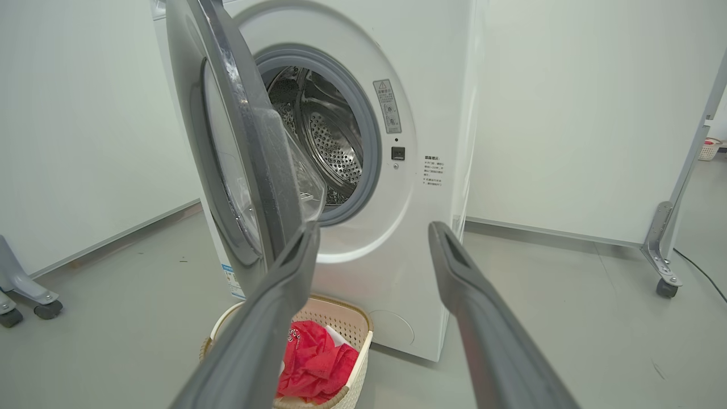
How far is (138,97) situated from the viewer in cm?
105.2

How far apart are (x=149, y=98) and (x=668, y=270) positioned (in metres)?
1.887

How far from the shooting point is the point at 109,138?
98.3 centimetres

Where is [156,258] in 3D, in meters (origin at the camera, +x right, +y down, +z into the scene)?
(-0.867, 0.128, 1.166)

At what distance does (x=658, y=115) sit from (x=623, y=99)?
99mm

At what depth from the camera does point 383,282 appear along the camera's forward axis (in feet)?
1.883

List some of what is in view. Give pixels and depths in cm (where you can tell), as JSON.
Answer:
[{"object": "basket", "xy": [346, 335], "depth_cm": 62.6}, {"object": "door", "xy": [238, 165]}, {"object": "steel drum", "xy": [326, 142]}]

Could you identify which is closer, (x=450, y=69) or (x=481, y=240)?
(x=450, y=69)

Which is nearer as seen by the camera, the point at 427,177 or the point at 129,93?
the point at 427,177

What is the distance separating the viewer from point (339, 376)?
551 millimetres

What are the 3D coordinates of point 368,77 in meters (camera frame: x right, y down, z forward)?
(0.008, -0.231, 0.427)

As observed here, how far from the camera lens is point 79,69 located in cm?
88.1

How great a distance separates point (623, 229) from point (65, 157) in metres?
1.839

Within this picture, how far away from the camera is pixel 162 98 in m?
1.124

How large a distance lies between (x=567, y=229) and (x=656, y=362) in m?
0.490

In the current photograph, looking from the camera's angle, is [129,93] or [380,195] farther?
[129,93]

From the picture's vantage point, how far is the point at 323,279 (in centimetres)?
62.6

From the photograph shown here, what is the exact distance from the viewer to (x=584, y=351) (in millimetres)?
635
